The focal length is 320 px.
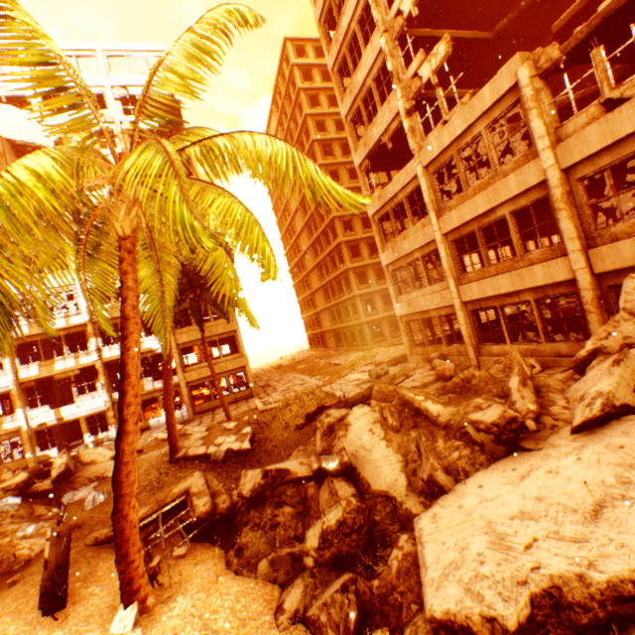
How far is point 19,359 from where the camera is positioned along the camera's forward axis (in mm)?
21656

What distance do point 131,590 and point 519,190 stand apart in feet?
44.2

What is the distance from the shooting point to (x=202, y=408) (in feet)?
80.5

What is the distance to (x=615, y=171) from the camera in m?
11.7

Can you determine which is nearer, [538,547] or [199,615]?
[538,547]

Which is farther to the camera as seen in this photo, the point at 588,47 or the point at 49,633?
the point at 588,47

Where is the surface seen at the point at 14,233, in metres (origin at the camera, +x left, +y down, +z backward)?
(3.08, -0.85, -3.23)

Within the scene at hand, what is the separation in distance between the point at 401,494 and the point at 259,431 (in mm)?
9582

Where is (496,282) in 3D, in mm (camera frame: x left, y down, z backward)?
(-6544, -1287, -11602)

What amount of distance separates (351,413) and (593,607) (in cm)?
576

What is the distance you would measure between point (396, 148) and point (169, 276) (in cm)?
1683

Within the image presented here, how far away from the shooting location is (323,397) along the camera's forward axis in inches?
629

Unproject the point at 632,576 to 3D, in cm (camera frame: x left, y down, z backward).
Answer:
(-268, 220, -270)

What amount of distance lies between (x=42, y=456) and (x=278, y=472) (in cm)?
2341

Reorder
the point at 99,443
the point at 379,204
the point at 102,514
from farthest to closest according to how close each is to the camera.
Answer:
the point at 99,443
the point at 379,204
the point at 102,514

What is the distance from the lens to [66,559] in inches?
226

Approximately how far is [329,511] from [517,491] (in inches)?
115

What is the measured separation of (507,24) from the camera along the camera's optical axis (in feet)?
50.0

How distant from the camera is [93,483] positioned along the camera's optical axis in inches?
484

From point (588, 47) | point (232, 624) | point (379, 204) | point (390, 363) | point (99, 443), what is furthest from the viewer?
point (99, 443)

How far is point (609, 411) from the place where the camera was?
4.75 m

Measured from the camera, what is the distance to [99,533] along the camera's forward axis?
24.6ft
